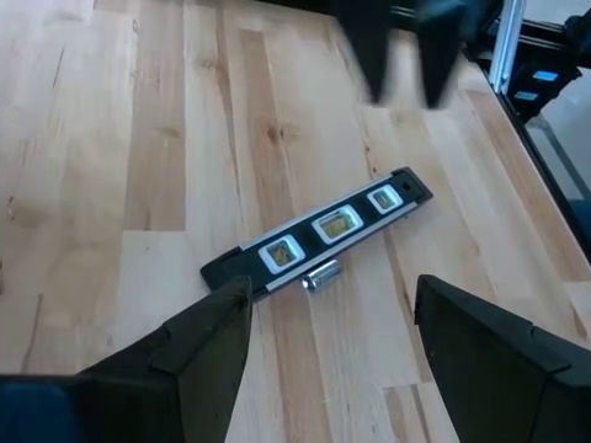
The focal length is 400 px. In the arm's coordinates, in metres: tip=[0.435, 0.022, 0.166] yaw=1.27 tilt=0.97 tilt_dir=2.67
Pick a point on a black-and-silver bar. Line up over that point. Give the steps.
Black-and-silver bar: pixel (298, 246)
Where the gripper would land: (251, 408)
Offset right in the image ~ 0.026 m
Offset up in the image ~ 0.113 m
Image right, in the arm's axes = (cos(yaw), sin(yaw)) = (cos(1.27), sin(1.27)) = (0.296, 0.955)
Image up, in the arm's axes = (-sin(yaw), cos(yaw)) = (-0.955, 0.296)
Move = offset right * image right + offset up * image up = 0.026 * (0.296, 0.955) + 0.113 * (-0.955, 0.296) = (-0.100, 0.058) m
New position = tip + move = (0.435, 0.022) + (-0.100, 0.058) = (0.335, 0.080) m
Distance to move = sqrt((-0.100)**2 + 0.058**2) = 0.116 m
Lined up before the move (within 0.02 m)? 0.116 >= 0.02, so no
